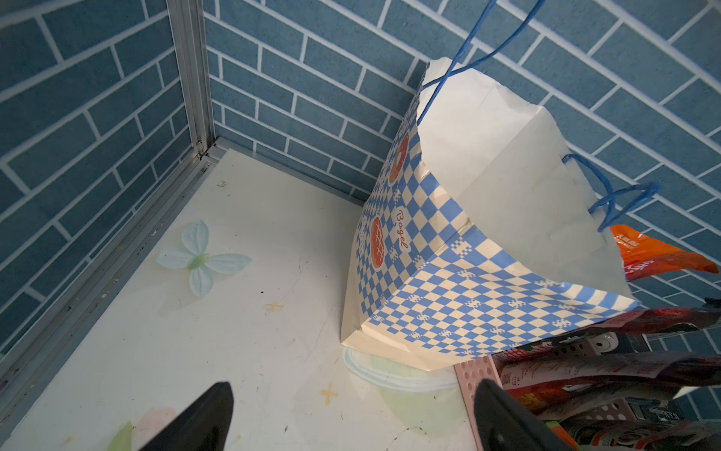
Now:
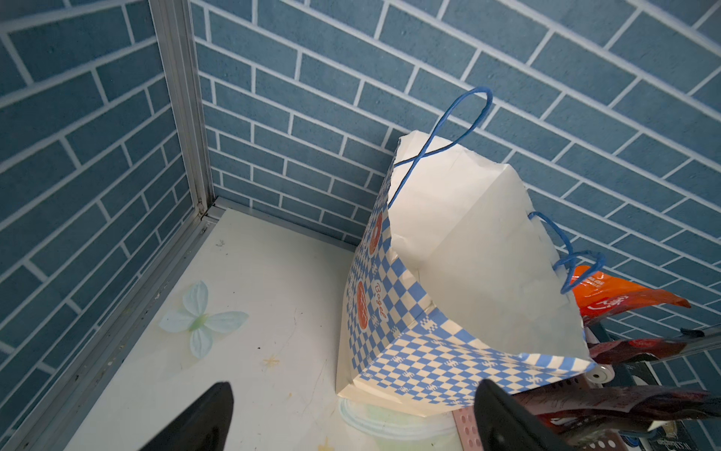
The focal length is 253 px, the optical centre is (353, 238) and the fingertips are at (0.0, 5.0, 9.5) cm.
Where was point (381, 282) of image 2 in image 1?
[405, 208]
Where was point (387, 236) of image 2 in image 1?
[416, 152]
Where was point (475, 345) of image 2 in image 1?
[513, 270]
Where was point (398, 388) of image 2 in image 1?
[410, 334]
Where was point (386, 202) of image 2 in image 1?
[414, 120]
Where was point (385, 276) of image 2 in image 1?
[410, 198]
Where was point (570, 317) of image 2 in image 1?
[608, 260]
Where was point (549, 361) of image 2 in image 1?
[591, 295]
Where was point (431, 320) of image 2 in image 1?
[465, 241]
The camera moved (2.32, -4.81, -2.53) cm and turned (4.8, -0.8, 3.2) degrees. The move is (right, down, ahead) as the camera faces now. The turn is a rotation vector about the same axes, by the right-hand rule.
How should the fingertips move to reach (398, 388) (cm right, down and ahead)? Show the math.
In image 1: (410, 334)
Lens distortion: small, but non-square pixels can throw off triangulation
Depth ≈ 30.9 cm
Right of the camera ≈ 5.6 cm
Down from the camera ≈ 17.1 cm
Offset = (right, down, depth) − fingertips = (5.6, 17.1, 30.9) − (0.0, 5.0, 9.5) = (5.6, 12.1, 21.4) cm
Between the fingers? no
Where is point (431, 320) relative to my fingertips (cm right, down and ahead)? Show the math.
In image 1: (465, 241)
Lens distortion: small, but non-square pixels can throw off triangulation
Depth ≈ 19.0 cm
Right of the camera ≈ 5.9 cm
Down from the camera ≈ 5.7 cm
Offset = (right, down, depth) − fingertips = (5.9, 5.7, 19.0) − (0.0, 5.0, 9.5) = (5.9, 0.7, 9.5) cm
Between the fingers? no
